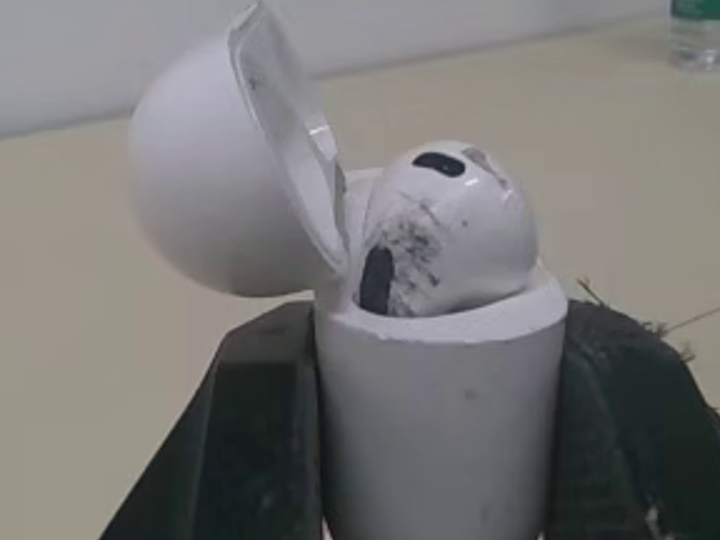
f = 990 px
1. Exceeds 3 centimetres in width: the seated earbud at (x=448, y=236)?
No.
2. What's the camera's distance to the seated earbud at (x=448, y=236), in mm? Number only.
76
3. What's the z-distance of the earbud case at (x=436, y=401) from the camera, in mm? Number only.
75
